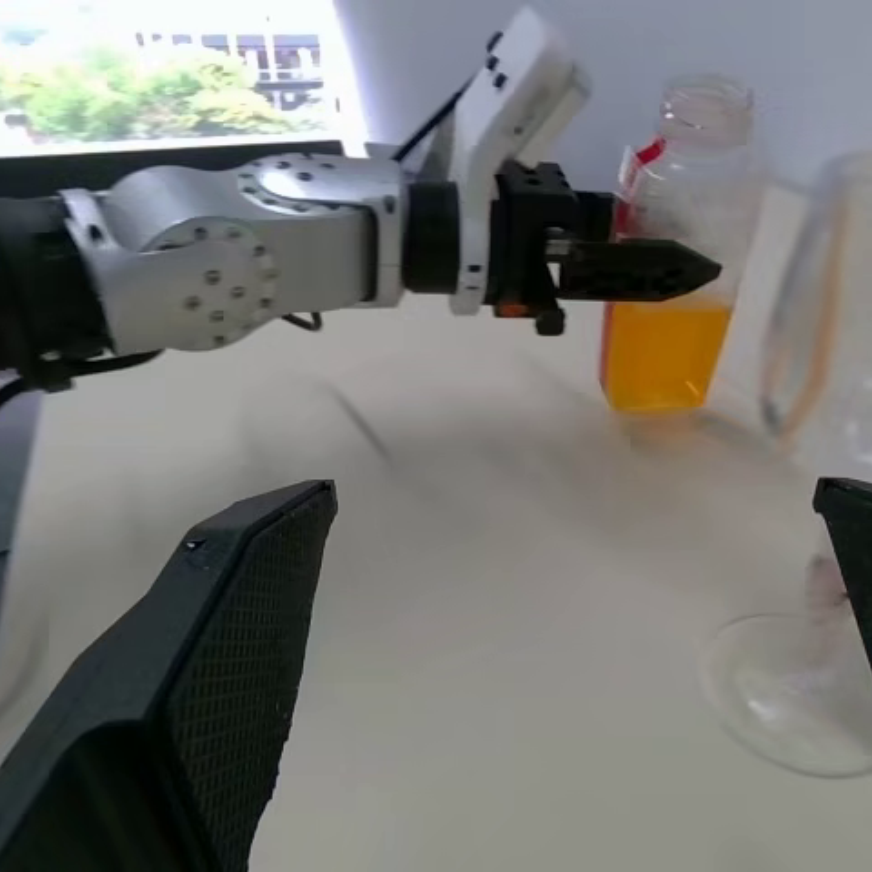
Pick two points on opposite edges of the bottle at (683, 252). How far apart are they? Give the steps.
Actual size ≈ 16.4 cm
Opposite edges: (665, 410), (704, 76)
Size in pixels = √((704 - 665)² + (410 - 76)²) = 336 px
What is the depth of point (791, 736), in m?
0.227
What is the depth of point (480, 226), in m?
0.298
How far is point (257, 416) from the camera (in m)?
0.391
